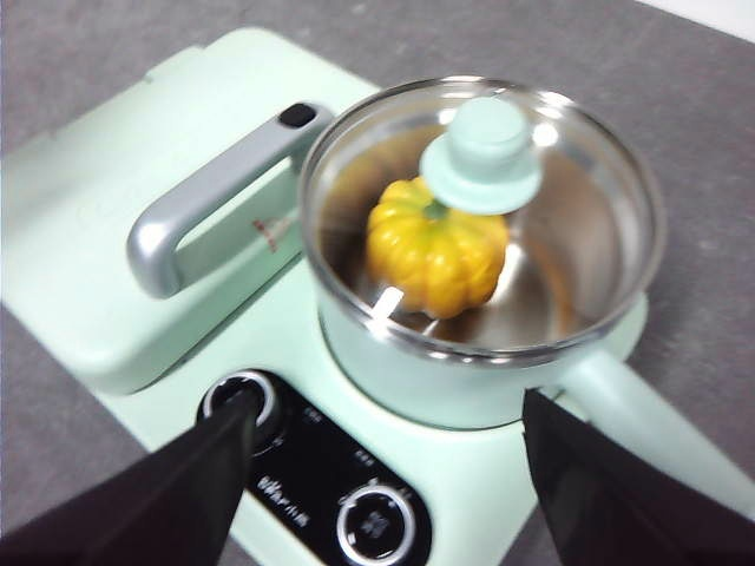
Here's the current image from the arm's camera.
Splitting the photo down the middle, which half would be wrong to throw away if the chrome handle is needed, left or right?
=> Left.
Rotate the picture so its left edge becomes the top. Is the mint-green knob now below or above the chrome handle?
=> Below.
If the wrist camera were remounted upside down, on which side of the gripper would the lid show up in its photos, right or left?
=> Left.
